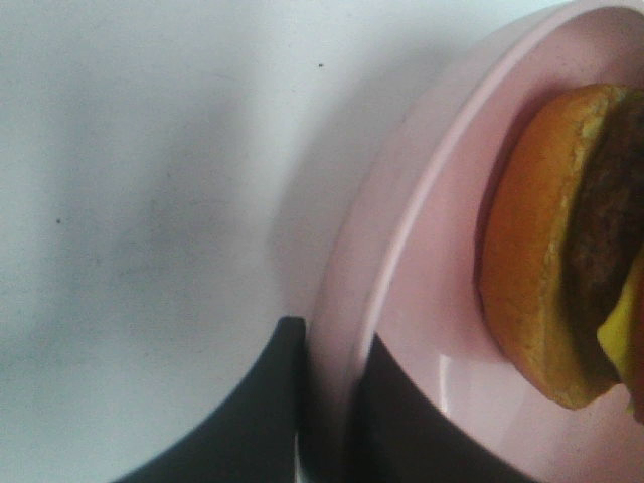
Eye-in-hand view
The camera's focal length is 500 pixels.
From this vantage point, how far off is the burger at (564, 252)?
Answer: 137 mm from the camera.
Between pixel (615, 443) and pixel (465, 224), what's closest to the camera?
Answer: It looks like pixel (465, 224) is nearer.
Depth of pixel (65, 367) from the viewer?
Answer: 131 mm or so.
